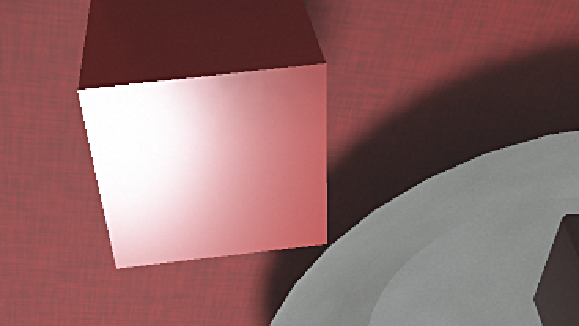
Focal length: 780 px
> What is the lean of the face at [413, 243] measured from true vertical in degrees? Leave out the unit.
67
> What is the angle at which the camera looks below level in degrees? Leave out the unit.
51
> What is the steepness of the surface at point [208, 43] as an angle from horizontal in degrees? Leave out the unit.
90
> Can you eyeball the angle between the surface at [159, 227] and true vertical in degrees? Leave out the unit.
90
